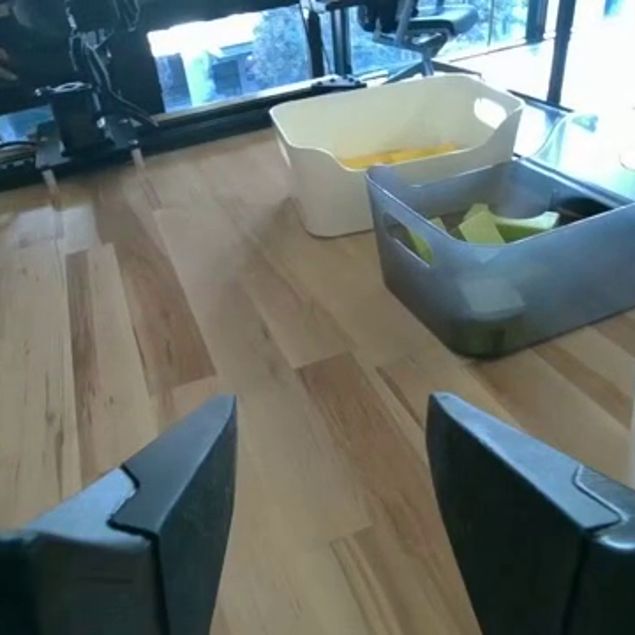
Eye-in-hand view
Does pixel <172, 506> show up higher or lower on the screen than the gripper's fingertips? Pixel <172, 506> is lower in the picture.
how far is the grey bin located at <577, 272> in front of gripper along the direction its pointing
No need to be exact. Close to 21 centimeters.
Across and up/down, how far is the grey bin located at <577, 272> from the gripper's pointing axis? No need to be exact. Move the gripper 15 centimeters right and 3 centimeters down.
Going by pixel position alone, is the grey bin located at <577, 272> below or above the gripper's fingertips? In the frame, the grey bin located at <577, 272> is above the gripper's fingertips.
